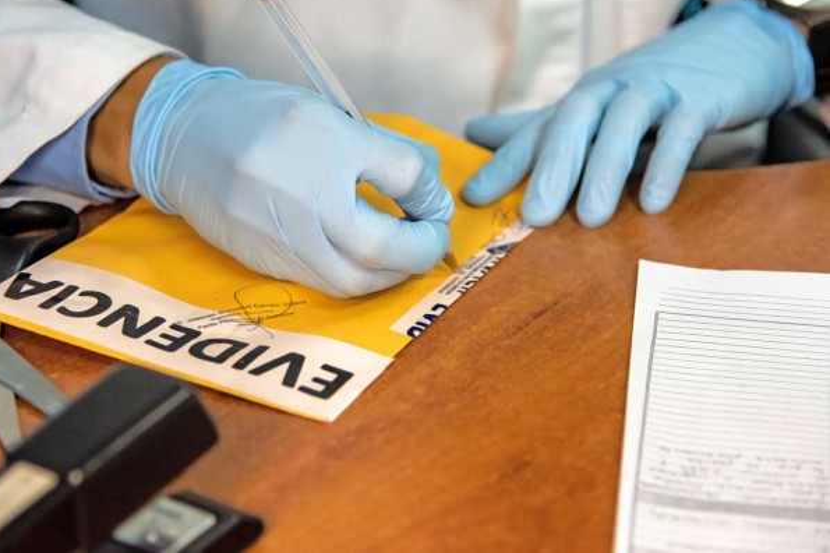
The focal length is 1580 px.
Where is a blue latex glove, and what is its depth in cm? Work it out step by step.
Position in the image: (635, 99)
Edges: (465, 200), (802, 38)
Size in pixels = sqrt((802 - 465)^2 + (200 - 38)^2) = 374 px
Real size: about 16.4 cm
Distance from the camera = focal length * real size / size in pixels = 1580 * 16.4 / 374 = 69.3 cm
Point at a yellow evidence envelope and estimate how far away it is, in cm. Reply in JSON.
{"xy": [249, 309], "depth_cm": 59.9}
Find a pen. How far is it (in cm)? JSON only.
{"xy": [307, 53], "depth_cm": 59.9}
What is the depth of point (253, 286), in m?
0.614
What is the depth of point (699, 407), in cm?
53.5
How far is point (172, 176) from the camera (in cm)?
63.0
